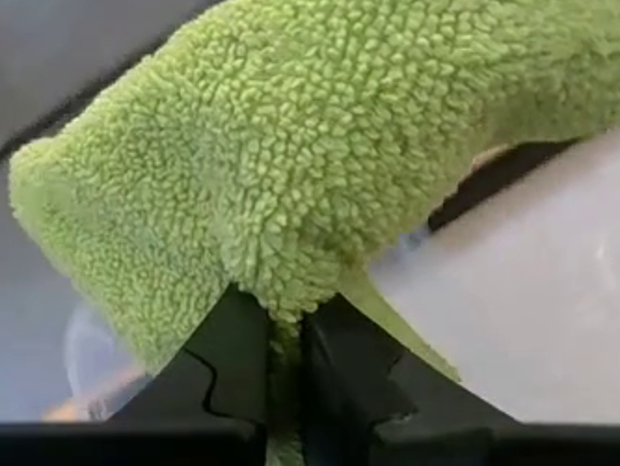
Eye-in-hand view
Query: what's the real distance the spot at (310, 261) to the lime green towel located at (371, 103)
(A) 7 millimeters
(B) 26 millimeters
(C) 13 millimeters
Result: (B) 26 millimeters
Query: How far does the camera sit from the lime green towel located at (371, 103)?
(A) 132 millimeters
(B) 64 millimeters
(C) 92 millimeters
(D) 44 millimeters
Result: (C) 92 millimeters
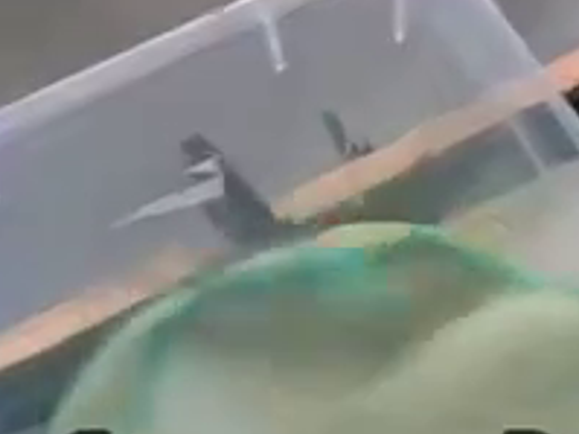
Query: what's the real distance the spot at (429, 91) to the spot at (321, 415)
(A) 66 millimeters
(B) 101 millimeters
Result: (B) 101 millimeters
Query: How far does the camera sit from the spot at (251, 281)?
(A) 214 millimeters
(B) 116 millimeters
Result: (A) 214 millimeters
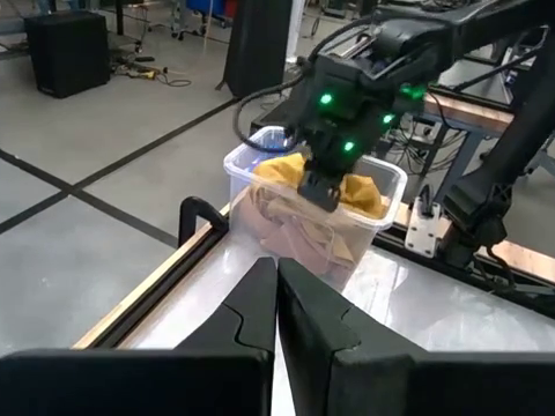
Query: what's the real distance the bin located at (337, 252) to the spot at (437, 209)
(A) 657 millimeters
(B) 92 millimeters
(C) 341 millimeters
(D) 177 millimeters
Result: (C) 341 millimeters
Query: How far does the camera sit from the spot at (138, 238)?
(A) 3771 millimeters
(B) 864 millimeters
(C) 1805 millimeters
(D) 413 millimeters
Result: (C) 1805 millimeters
